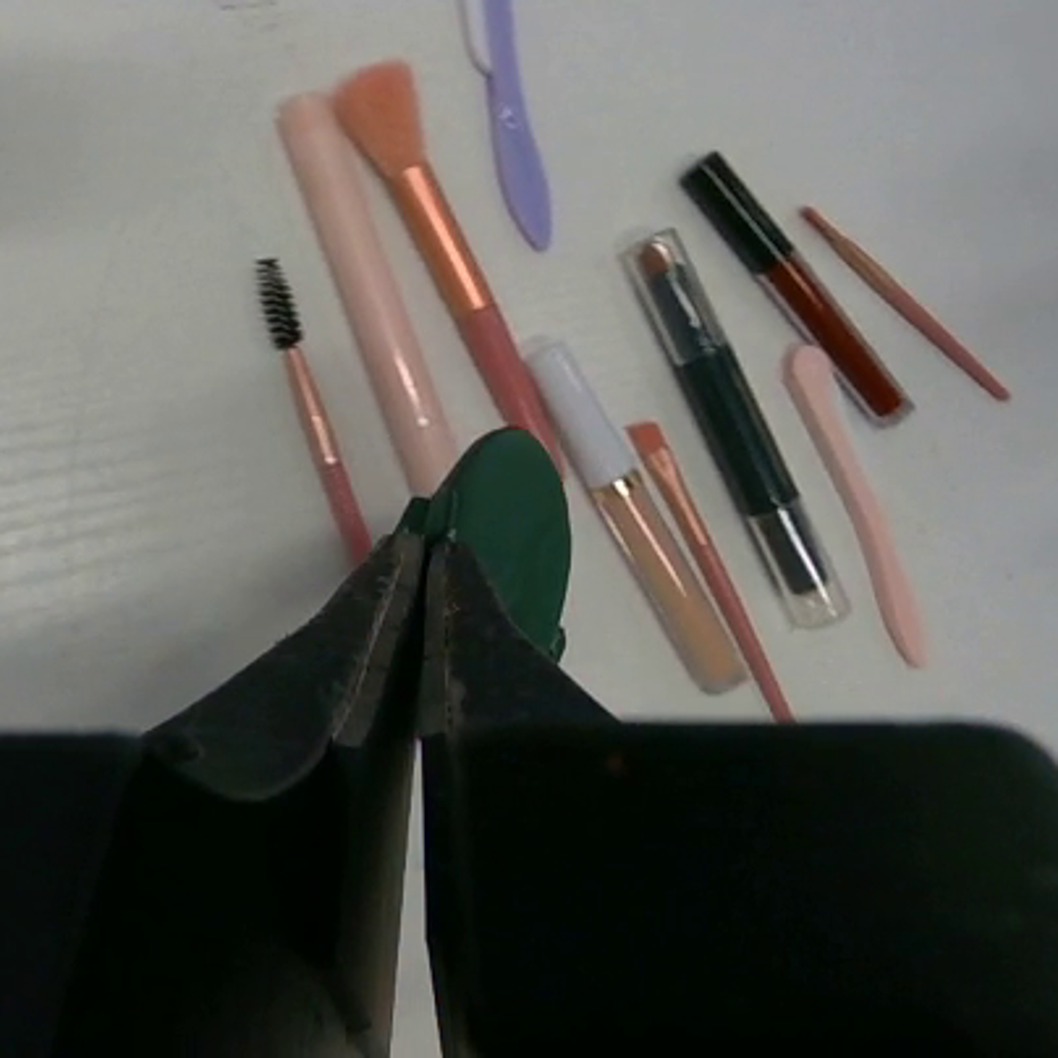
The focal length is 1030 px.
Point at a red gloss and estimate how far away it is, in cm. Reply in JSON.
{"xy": [810, 302], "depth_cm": 31.2}
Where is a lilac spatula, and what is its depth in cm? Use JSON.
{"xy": [504, 77], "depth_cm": 28.2}
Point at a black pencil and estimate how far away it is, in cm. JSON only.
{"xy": [726, 417], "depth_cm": 28.6}
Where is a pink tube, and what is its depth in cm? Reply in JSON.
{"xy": [375, 312], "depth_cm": 25.4}
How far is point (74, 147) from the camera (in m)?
0.229
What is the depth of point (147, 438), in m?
0.226
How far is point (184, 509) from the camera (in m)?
0.227
